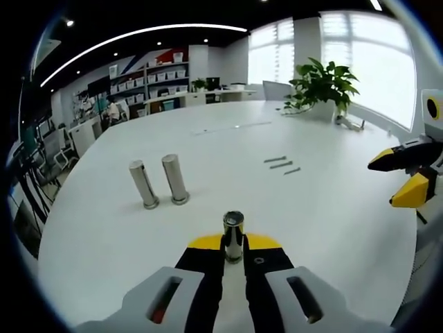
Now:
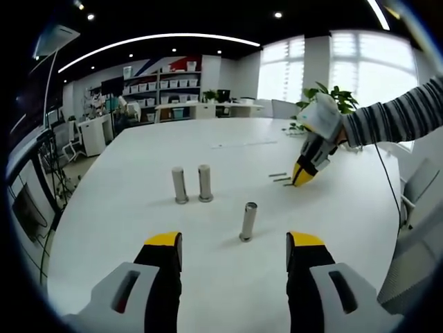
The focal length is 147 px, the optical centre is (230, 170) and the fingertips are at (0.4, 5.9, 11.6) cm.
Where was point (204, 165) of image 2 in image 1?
[169, 156]
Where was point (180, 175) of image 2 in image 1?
[141, 173]
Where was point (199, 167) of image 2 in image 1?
[163, 159]
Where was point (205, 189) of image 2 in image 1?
[176, 188]
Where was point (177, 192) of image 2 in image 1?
[143, 195]
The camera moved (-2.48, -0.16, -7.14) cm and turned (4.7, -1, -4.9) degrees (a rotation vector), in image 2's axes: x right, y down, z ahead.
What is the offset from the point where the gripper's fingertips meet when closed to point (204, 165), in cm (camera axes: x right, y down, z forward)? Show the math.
Same point in image 1: (169, 156)
Lens distortion: too large to triangulate
Estimated depth ≈ 24.1 cm
Right of the camera = (x - centre x) × depth / focal length = (204 - 230) × 24.1 / 147 = -4.3 cm
Down from the camera = (y - centre y) × depth / focal length = (165 - 170) × 24.1 / 147 = -0.8 cm
From the fingertips = (right, down, depth) - fingertips = (-4.3, -0.8, 24.1) - (0.4, 5.9, 11.6) = (-4.7, -6.7, 12.5) cm
If I closed now, would that point be between the fingertips? no
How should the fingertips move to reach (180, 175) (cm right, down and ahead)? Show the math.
Same point in image 1: (141, 173)
Lens distortion: too large to triangulate
Estimated depth ≈ 22.5 cm
Right of the camera ≈ -8.0 cm
Down from the camera ≈ 0.9 cm
From the fingertips = (right, down, depth) - fingertips = (-8.0, 0.9, 22.5) - (0.4, 5.9, 11.6) = (-8.4, -5.0, 10.9) cm
If I closed now, would that point be between the fingertips? no
